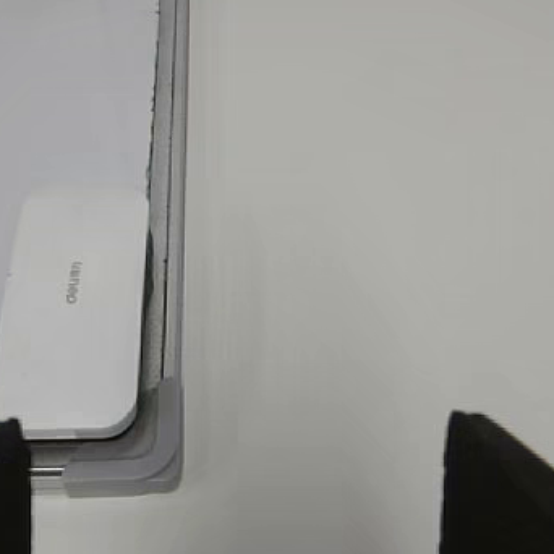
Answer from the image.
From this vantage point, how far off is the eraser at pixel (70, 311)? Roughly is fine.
~34 cm

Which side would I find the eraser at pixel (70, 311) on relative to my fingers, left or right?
left

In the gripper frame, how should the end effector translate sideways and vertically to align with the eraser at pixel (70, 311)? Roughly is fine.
7 cm to the left / 7 cm down

